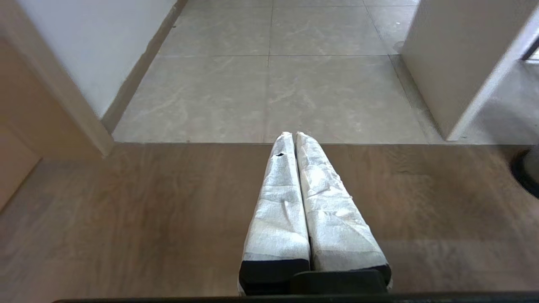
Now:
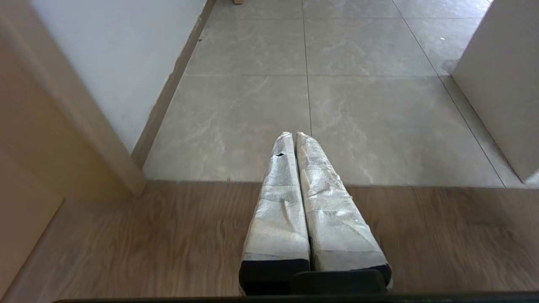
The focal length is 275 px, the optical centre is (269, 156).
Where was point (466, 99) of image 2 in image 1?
[409, 74]
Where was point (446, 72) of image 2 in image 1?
[396, 52]
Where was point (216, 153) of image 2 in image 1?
[179, 120]
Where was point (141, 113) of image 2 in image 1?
[111, 85]
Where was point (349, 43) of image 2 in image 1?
[311, 27]
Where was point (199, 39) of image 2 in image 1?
[174, 26]
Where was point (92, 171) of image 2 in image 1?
[63, 128]
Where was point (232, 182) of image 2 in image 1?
[191, 143]
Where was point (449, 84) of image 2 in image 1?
[397, 62]
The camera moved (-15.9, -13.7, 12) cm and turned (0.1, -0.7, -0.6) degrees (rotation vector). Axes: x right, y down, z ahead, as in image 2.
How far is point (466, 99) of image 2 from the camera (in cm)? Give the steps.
In image 1: (409, 74)
Lens distortion: small
With the camera's turn undone = (409, 74) rotated by (-0.1, 0.7, 0.6) degrees = (414, 75)
Parallax in x = 414 - 466 = -52 px
Pixels from centre = 414 - 269 = 145 px
Depth = (focal length × move right - pixels from centre × move ahead) / parallax = (275 × (-15.9) - 145 × 12) / (-52) = (-4372.5 - 1740) / (-52) = -6112.5 / (-52) = 117.5 cm
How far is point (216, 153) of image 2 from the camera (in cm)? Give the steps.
In image 1: (179, 120)
Lens distortion: small
With the camera's turn undone = (179, 120) rotated by (-0.1, 0.7, 0.6) degrees = (183, 120)
Parallax in x = 183 - 216 = -33 px
Pixels from centre = 183 - 269 = -86 px
Depth = (focal length × move right - pixels from centre × move ahead) / parallax = (275 × (-15.9) - (-86) × 12) / (-33) = (-4372.5 - (-1032)) / (-33) = -3340.5 / (-33) = 101.2 cm
